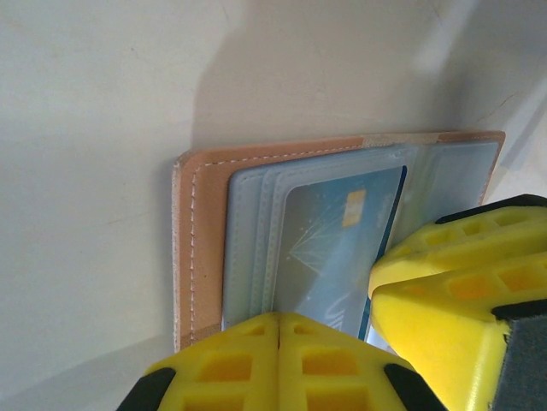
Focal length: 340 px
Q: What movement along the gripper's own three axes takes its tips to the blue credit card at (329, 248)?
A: right 0.015 m, up 0.015 m, forward 0.018 m
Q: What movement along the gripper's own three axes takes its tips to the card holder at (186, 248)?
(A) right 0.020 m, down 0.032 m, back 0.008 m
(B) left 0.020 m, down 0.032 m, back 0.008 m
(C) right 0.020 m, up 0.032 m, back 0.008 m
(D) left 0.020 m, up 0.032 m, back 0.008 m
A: D
